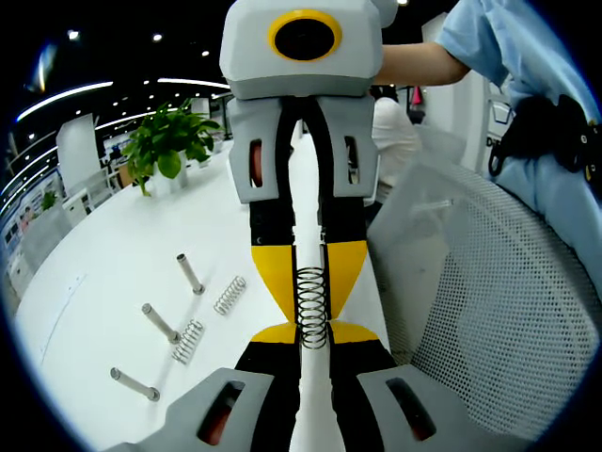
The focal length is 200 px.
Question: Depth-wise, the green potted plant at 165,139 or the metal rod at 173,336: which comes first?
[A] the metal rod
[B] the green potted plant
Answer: A

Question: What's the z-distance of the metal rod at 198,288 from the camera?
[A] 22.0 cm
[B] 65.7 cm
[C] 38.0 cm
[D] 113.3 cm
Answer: A

